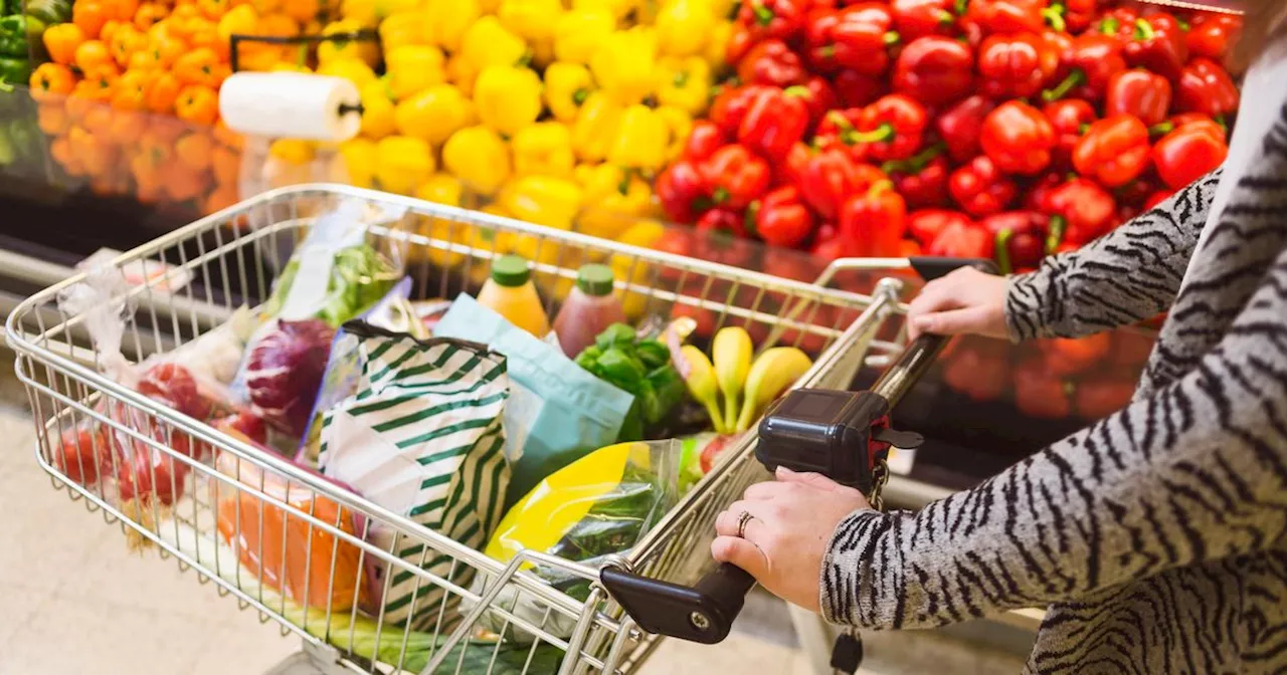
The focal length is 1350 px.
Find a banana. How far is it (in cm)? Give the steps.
Pixel: (731, 367)
Opposite edges: (730, 428), (732, 325)
Size in the image = √((732 - 730)² + (428 - 325)²) = 103 px
Actual size ≈ 10.7 cm
Distance = focal length · actual size / size in the image = 1350 · 10.7 / 103 = 140.2 cm
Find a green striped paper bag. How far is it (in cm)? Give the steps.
Pixel: (423, 457)
Opposite edges: (418, 341), (428, 629)
Size in the image = √((428 - 418)² + (629 - 341)²) = 288 px
Actual size ≈ 25.4 cm
Distance = focal length · actual size / size in the image = 1350 · 25.4 / 288 = 119.1 cm
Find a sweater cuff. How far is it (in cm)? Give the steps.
Pixel: (853, 569)
Opposite edges: (841, 624), (865, 509)
Size in the image = √((865 - 841)² + (624 - 509)²) = 117 px
Actual size ≈ 8.1 cm
Distance = focal length · actual size / size in the image = 1350 · 8.1 / 117 = 93.5 cm
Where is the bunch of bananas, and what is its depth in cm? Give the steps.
Pixel: (740, 378)
Opposite edges: (689, 389), (812, 363)
Size in the image = √((812 - 689)² + (389 - 363)²) = 126 px
Actual size ≈ 13.0 cm
Distance = focal length · actual size / size in the image = 1350 · 13.0 / 126 = 139.3 cm
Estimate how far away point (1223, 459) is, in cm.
81.6
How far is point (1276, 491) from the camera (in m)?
0.819
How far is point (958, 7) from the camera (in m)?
2.044
